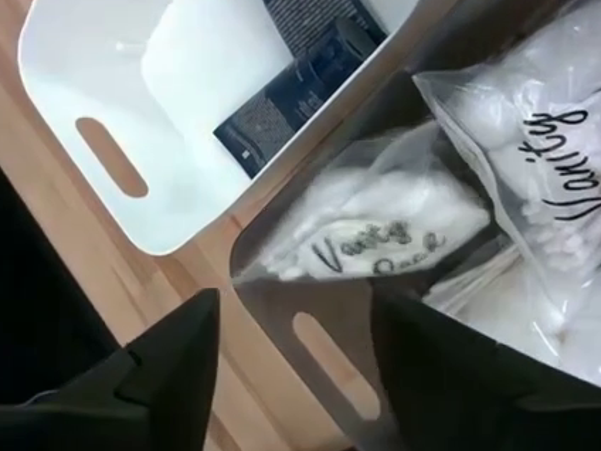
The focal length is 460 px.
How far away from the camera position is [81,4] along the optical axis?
0.227m

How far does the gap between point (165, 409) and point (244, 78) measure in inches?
8.84

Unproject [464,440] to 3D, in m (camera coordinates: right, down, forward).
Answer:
(0.024, 0.032, 0.070)

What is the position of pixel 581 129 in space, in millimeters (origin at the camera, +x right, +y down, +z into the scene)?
(88, -30, 153)

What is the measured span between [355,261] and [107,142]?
156 millimetres

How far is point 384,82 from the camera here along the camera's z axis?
6.76 inches

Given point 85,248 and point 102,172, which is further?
point 85,248

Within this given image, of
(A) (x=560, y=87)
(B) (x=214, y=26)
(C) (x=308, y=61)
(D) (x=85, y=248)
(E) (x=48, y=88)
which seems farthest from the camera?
(D) (x=85, y=248)

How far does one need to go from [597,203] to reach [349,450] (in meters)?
0.212

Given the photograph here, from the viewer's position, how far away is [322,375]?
19.3 centimetres

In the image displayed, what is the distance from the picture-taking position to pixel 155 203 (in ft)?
0.786

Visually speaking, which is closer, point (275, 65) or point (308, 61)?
point (308, 61)

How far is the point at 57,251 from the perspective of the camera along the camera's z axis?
0.389 meters

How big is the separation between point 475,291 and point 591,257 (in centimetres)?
4.6

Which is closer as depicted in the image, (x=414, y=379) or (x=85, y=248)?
(x=414, y=379)

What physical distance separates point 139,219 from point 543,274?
17.8 cm

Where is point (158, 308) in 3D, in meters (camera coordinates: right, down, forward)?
(-0.110, 0.064, 0.347)

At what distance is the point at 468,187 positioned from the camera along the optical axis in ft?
0.566

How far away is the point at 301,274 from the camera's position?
0.187 m

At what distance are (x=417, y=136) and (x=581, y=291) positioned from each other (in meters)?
0.078

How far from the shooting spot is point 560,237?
164 mm

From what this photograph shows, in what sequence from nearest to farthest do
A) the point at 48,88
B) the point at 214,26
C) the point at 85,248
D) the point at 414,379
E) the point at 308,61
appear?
the point at 414,379 < the point at 308,61 < the point at 48,88 < the point at 214,26 < the point at 85,248

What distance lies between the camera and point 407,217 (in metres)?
0.168
